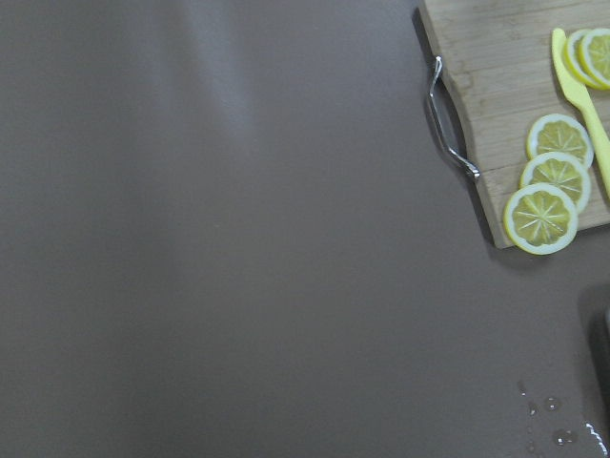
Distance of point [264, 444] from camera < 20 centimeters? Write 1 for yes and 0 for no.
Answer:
0
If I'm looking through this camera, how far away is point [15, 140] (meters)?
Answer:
0.372
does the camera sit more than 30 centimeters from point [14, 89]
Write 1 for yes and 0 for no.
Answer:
1
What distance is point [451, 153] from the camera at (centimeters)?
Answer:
38.5
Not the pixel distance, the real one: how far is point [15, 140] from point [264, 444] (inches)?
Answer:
12.6
